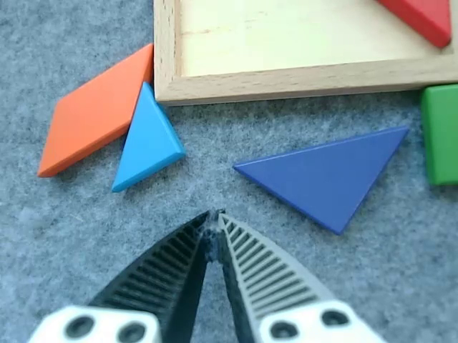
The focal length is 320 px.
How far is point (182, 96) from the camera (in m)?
0.129
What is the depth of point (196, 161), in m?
0.137
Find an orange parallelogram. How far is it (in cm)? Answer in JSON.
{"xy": [92, 111], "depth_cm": 13.7}
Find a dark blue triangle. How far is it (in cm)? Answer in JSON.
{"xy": [325, 176], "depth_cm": 11.9}
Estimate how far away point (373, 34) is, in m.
0.125
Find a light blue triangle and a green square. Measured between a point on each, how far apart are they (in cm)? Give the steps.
Light blue triangle: pixel (147, 141), depth ≈ 13.3 cm
Green square: pixel (440, 132), depth ≈ 11.4 cm
Offset in the image plane ≈ 10.8 cm
Depth offset = 13.3 - 11.4 = 1.9 cm
Total distance = √(offset in the image plane² + depth offset²) = √(10.8² + 1.9²) = 11.0 cm
